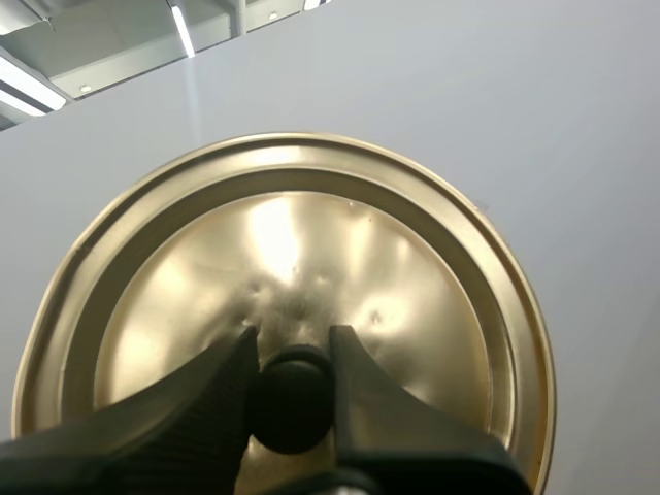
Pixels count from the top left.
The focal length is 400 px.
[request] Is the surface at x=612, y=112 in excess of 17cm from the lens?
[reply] Yes.
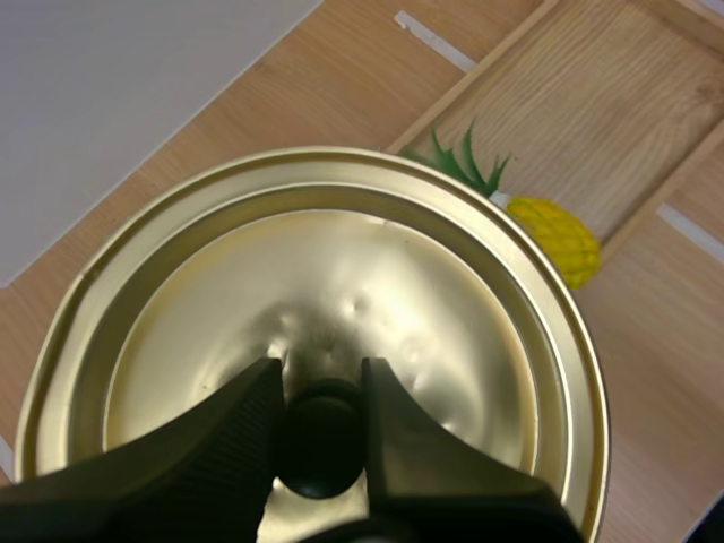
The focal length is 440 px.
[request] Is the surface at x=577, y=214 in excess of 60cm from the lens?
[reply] No.
